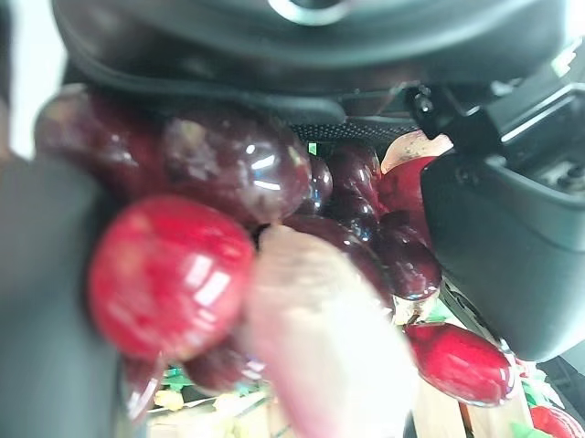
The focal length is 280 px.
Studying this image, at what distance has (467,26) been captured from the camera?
42mm

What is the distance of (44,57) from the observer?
0.208ft

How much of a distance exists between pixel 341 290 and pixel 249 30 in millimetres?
51

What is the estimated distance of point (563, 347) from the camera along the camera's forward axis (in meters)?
0.066

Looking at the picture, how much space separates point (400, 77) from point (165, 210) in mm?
50

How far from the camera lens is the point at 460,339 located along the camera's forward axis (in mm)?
78

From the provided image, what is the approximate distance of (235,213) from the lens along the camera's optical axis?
0.062m

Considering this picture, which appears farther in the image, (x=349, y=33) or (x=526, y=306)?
(x=526, y=306)

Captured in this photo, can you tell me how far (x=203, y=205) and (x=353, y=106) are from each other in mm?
40

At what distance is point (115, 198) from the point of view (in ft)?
0.188

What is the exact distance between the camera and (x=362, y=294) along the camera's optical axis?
65 millimetres

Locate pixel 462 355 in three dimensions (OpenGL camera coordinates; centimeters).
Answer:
(4.2, -3.4, -7.4)

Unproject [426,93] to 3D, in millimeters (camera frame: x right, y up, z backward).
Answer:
(26, 29, -60)

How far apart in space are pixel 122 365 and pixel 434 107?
0.084 meters

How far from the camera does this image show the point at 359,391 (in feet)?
0.179

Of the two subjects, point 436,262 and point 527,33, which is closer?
point 527,33

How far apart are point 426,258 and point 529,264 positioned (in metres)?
0.028

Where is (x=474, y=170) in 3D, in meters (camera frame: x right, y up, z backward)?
(0.037, 0.013, -0.061)

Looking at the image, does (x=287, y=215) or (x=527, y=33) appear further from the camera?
(x=287, y=215)

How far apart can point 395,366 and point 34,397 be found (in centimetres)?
6.7

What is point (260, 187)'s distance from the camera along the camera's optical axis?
6.1 centimetres
